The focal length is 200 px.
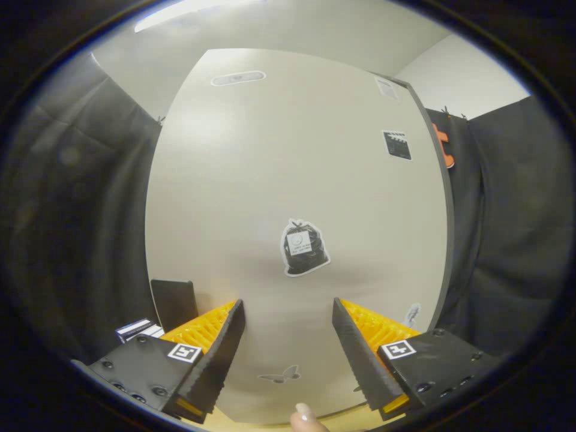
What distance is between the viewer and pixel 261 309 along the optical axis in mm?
144

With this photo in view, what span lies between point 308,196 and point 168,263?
136mm

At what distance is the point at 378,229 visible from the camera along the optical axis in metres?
0.16

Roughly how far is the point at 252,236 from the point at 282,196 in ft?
0.14

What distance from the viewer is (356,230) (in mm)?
158

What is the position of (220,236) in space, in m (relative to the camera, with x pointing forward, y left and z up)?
(0.148, 0.053, -0.018)

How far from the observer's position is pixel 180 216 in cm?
14.7

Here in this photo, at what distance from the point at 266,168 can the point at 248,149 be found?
1.04 inches

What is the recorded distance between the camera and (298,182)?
0.521 feet

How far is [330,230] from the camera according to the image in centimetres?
15.6

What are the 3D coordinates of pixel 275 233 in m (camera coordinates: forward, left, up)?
(0.152, 0.010, -0.016)

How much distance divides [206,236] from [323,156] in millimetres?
125

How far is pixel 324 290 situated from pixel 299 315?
3.3 centimetres

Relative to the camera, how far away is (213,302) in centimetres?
14.1

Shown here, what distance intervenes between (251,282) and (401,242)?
0.14 meters

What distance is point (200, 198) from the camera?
150mm

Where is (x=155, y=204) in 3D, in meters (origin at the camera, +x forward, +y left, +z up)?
(0.147, 0.118, 0.013)

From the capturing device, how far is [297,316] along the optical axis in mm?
145
